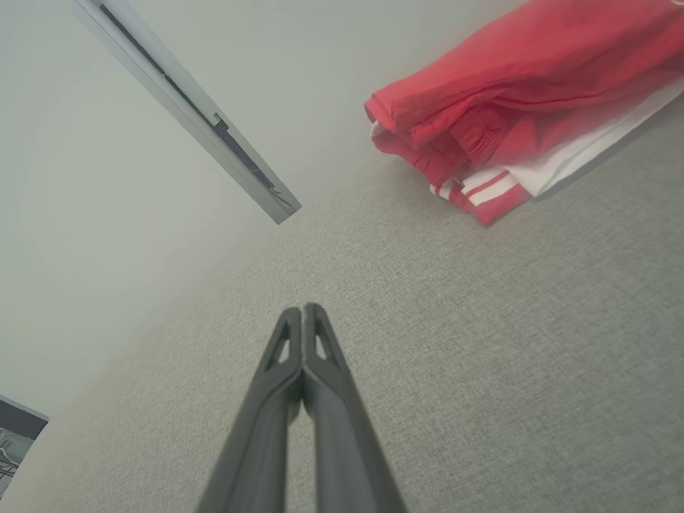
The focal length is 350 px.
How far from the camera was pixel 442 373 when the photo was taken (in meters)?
0.189

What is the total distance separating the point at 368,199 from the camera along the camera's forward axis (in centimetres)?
36.0

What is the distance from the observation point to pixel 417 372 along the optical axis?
19.6cm

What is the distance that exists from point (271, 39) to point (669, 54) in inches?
22.84

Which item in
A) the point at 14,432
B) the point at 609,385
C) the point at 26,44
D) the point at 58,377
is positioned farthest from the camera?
the point at 14,432

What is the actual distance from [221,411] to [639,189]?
11.87 inches

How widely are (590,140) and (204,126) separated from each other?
0.631m

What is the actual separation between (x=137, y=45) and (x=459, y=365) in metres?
0.719

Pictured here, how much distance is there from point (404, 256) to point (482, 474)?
0.149 meters

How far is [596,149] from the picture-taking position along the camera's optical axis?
22.2 centimetres

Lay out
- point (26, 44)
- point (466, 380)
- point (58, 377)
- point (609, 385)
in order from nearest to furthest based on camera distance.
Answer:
point (609, 385) < point (466, 380) < point (26, 44) < point (58, 377)

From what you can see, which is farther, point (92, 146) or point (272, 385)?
point (92, 146)

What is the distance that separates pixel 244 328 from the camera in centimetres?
32.7

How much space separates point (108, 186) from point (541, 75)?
0.742 m

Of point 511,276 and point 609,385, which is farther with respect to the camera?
point 511,276

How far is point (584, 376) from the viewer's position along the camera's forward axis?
15.7cm

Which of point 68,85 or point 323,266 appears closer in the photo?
point 323,266

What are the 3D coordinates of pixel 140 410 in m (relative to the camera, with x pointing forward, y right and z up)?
(0.341, -0.215, -0.165)

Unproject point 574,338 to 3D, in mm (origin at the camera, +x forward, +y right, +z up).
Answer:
(169, 105, -37)

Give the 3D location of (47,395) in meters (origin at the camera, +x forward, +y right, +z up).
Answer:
(0.875, -0.842, -0.395)

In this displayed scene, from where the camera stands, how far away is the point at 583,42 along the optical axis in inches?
8.15

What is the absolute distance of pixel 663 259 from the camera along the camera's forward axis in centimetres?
17.0

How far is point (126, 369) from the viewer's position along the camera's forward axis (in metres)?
0.463
